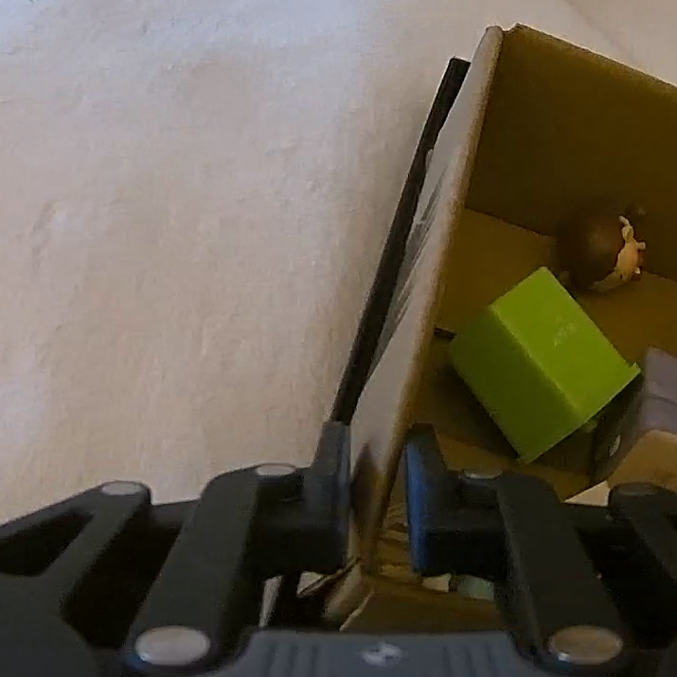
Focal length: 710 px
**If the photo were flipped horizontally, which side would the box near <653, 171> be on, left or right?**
left

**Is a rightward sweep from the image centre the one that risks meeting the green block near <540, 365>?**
yes

